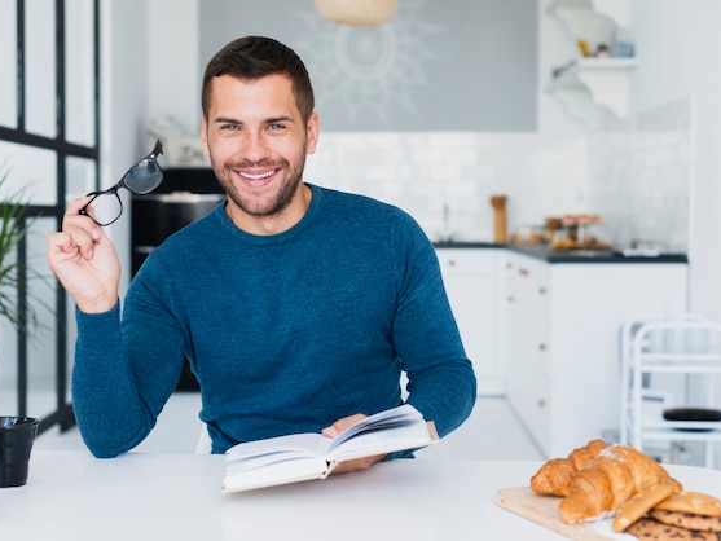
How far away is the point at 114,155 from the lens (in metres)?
5.96

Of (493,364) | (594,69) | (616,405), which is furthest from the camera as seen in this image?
(493,364)

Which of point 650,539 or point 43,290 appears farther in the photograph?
point 43,290

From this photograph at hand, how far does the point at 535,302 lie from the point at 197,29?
316cm

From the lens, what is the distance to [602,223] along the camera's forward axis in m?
5.98

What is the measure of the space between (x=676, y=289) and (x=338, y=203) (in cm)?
258

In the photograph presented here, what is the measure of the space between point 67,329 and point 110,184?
1.01 metres

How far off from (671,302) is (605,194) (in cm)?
187

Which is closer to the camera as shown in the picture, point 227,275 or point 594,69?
point 227,275

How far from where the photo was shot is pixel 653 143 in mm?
4767

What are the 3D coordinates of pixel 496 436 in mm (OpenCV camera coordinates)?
(656, 803, 5087)

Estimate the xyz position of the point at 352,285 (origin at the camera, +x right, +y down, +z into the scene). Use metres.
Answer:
(-0.01, 0.03, 1.86)

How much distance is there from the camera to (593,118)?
6.41 meters

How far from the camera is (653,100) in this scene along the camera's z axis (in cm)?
486

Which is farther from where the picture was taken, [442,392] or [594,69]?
[594,69]

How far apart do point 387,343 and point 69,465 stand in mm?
608

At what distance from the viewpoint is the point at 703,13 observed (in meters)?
4.04

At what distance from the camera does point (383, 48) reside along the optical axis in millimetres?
6823

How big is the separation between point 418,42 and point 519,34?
0.65 m

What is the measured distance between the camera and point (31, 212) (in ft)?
15.4

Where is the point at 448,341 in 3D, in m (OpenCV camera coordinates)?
(0.15, 0.12, 1.82)

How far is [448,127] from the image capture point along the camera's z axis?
6.84 meters

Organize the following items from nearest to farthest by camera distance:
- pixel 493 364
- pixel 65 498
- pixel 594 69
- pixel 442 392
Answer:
pixel 65 498 < pixel 442 392 < pixel 594 69 < pixel 493 364
